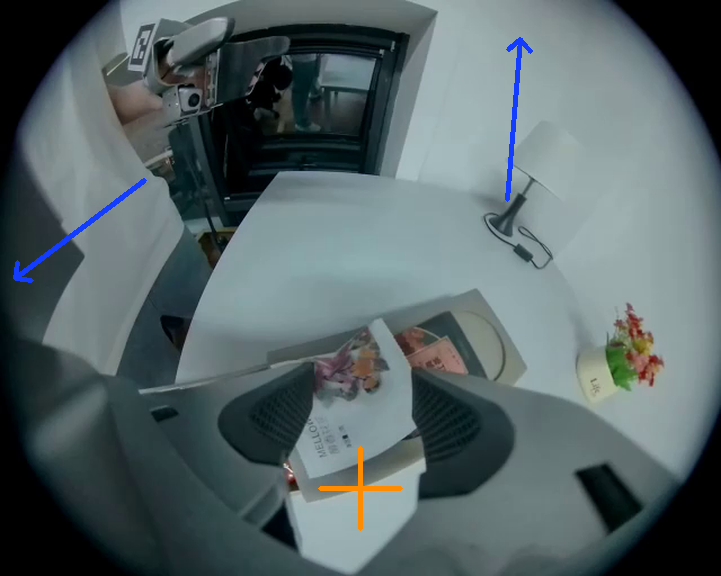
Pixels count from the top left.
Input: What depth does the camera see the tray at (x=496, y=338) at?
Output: 15.4 centimetres
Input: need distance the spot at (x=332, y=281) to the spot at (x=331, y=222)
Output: 15.8 centimetres
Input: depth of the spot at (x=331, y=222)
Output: 34.4 centimetres
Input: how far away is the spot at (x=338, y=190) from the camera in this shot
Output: 44.0 centimetres
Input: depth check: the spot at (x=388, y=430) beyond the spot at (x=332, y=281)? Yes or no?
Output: No
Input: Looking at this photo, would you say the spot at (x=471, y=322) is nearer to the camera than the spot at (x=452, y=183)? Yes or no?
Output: Yes
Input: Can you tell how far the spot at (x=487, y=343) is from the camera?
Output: 15.0 centimetres
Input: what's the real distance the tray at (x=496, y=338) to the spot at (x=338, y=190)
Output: 48.2 centimetres
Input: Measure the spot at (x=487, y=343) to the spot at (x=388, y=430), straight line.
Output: 13.2 centimetres
